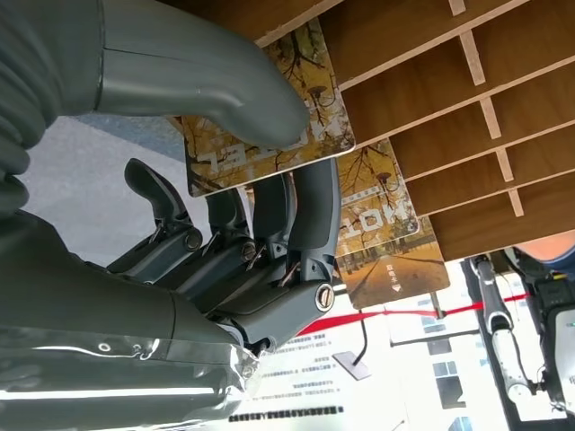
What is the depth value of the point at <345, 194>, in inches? ~5.7 inches
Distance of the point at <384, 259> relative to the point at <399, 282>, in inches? ~0.5 inches
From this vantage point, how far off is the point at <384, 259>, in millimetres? ~164 millimetres
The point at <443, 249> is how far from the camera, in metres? ~0.165 metres
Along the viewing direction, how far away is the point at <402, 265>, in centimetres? ~16.4 centimetres
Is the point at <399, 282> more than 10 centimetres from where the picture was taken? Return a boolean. True
